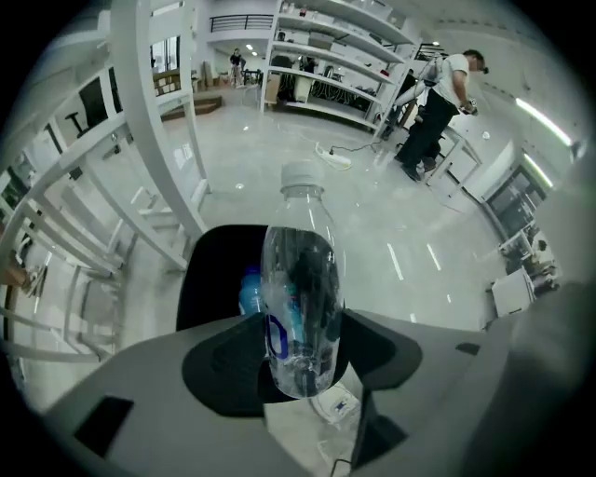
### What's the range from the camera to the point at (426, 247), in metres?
Close to 0.687 m.

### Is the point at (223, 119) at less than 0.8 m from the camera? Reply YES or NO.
NO

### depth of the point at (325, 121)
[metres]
The camera is 1.743 m from the point at (325, 121).

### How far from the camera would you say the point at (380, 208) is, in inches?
About 29.8 in.

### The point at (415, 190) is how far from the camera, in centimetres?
109.5 cm.

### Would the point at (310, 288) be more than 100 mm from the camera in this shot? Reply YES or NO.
NO

